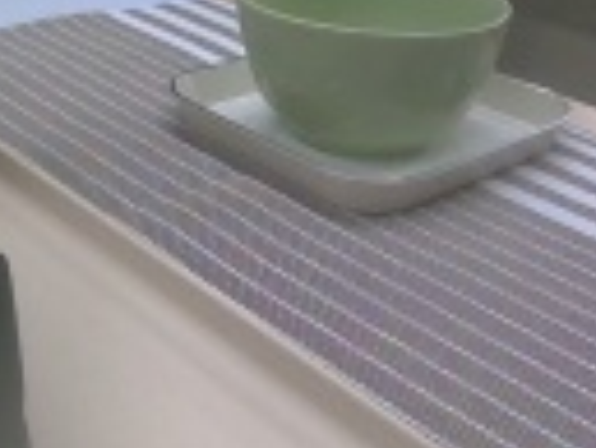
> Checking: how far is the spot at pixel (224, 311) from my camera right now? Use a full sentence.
In camera coordinates, the spot at pixel (224, 311) has a depth of 0.315 metres.
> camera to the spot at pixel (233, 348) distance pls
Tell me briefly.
The depth of the spot at pixel (233, 348) is 0.307 metres.
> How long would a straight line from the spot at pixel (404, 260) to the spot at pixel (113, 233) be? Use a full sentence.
The distance from the spot at pixel (404, 260) to the spot at pixel (113, 233) is 0.103 metres.
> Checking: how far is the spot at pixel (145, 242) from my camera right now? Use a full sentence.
The photo places the spot at pixel (145, 242) at a depth of 0.347 metres.
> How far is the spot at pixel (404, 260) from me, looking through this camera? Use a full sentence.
The distance from the camera to the spot at pixel (404, 260) is 0.365 metres.
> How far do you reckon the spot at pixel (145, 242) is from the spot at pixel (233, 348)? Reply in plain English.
Straight-line distance, the spot at pixel (145, 242) to the spot at pixel (233, 348): 0.060 metres.
